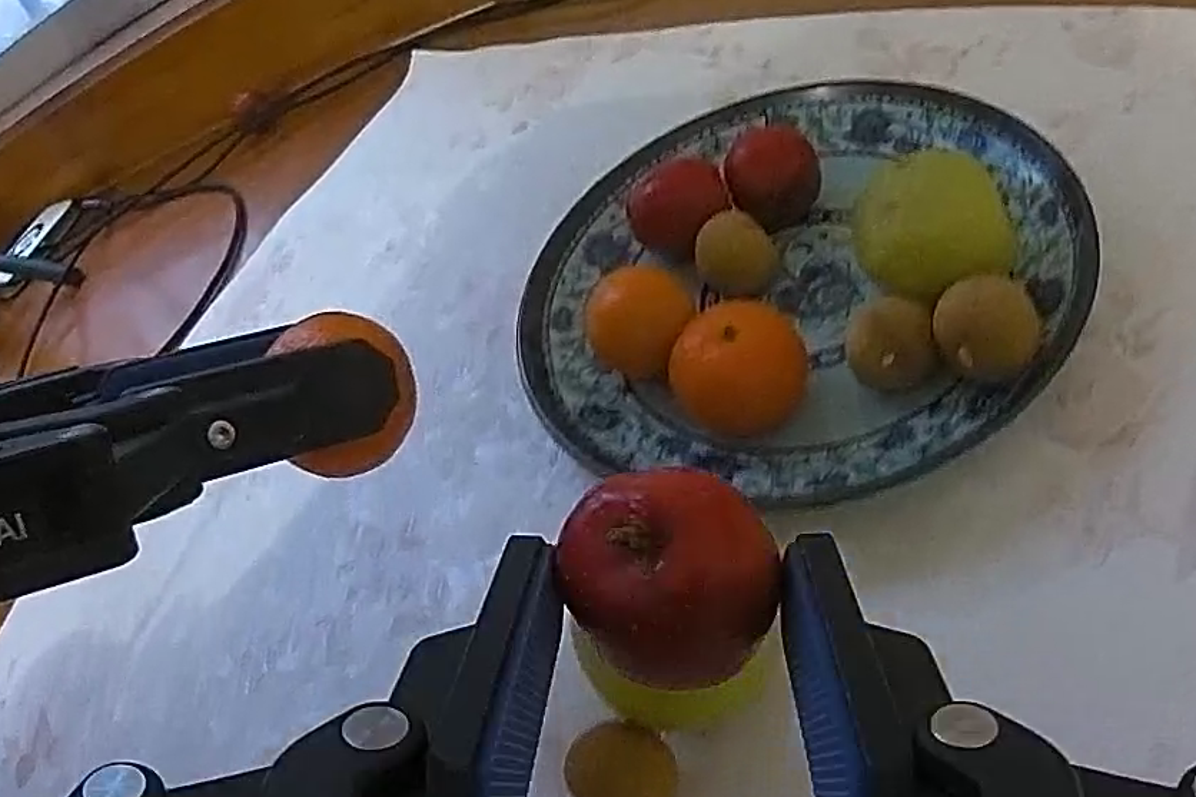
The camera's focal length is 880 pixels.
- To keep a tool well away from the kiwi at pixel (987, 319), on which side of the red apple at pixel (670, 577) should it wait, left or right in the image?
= left
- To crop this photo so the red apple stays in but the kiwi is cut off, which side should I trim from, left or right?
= right
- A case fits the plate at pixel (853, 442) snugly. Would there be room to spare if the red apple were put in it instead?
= yes
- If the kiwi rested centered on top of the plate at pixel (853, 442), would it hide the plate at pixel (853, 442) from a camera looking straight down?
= no
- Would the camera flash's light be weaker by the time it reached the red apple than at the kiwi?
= no
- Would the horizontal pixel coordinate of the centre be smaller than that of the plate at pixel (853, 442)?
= yes
